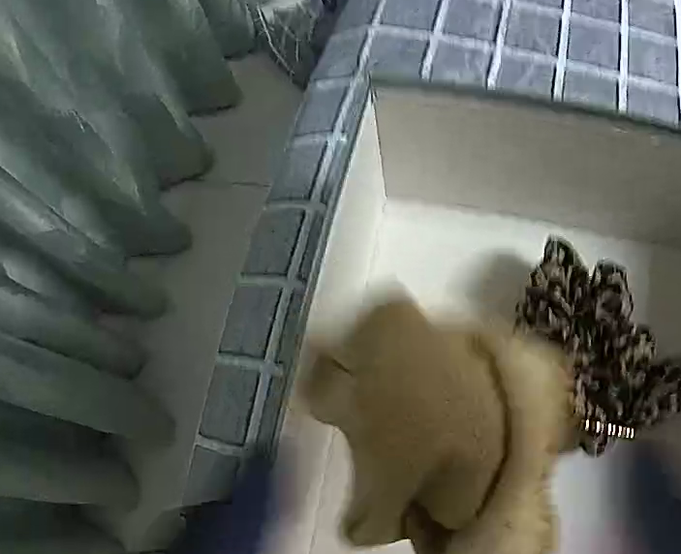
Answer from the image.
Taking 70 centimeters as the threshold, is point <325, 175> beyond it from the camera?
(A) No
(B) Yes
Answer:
A
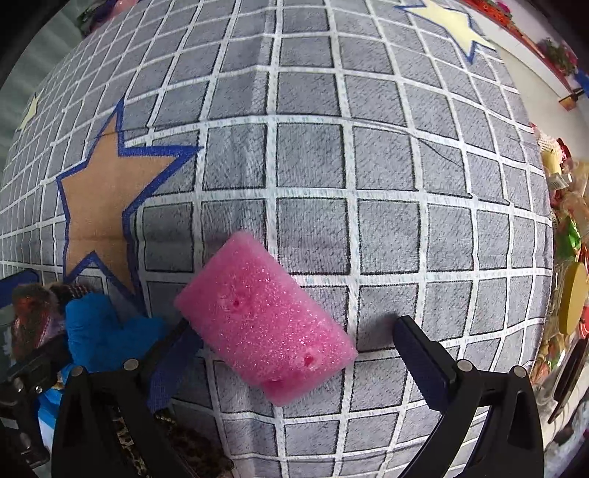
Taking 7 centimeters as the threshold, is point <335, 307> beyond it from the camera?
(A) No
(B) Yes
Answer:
B
